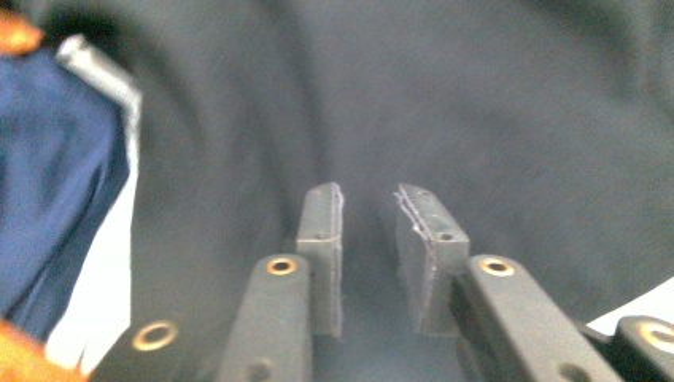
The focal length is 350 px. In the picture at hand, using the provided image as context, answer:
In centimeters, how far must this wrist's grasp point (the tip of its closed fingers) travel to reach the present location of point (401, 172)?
9.5

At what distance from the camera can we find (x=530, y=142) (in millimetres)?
203

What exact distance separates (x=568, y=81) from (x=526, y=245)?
0.10m

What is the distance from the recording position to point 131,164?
23.6cm

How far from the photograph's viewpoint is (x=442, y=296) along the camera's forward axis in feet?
0.25

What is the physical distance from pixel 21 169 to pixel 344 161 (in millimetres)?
188

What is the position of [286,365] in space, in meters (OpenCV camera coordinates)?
(-0.007, 0.025, 0.048)

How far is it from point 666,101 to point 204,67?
0.27 m

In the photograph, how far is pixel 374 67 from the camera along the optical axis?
0.676ft

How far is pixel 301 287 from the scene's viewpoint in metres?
0.07

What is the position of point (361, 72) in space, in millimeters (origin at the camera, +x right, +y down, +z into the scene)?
(15, -70, 205)

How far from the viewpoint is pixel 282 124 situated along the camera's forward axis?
0.669 ft

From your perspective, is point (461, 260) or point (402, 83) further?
point (402, 83)

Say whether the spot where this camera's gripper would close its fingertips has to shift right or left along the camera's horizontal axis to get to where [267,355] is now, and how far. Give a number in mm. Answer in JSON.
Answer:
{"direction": "left", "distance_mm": 19}

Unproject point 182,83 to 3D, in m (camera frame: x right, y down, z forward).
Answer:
(-0.091, -0.063, 0.203)

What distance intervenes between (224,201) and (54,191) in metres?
0.11

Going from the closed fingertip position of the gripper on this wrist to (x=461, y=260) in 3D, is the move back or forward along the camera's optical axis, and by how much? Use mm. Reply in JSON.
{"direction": "back", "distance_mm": 37}

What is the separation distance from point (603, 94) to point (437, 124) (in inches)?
4.09

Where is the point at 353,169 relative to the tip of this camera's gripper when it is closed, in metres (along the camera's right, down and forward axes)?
(0.001, -0.018, 0.087)

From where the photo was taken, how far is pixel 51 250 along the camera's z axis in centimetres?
19.7

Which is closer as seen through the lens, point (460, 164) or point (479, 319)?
point (479, 319)

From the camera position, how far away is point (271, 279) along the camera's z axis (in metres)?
0.07

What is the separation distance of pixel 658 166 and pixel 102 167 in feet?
1.10

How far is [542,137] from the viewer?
0.665 feet

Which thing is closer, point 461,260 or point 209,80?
point 461,260
